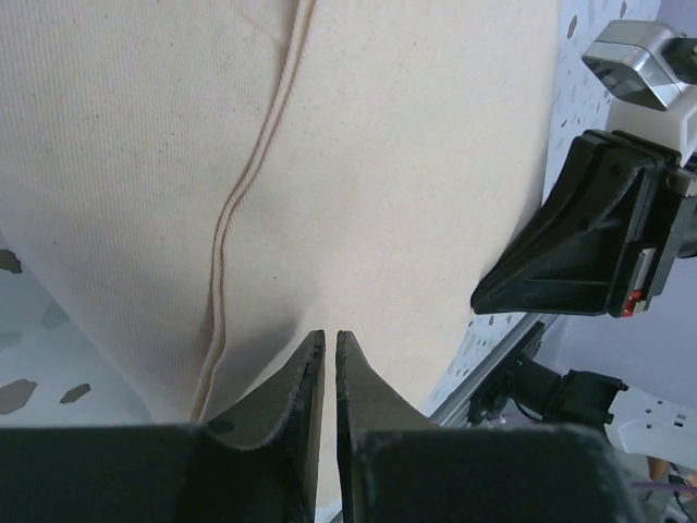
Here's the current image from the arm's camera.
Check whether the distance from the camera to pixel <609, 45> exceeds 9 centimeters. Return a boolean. true
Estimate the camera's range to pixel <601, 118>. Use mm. about 514 millimeters
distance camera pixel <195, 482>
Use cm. about 3.1 centimeters
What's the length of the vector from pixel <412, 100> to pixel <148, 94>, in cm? about 9.3 centimeters
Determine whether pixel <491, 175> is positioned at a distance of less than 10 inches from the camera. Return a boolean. true
